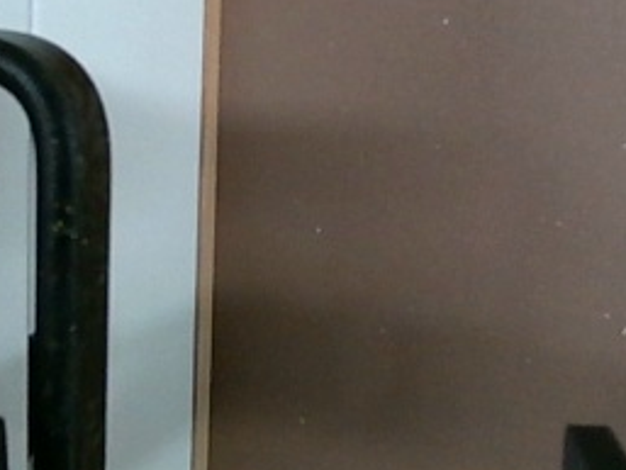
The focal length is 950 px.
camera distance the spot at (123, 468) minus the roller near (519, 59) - not found
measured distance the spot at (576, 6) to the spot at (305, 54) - 8.4 centimeters
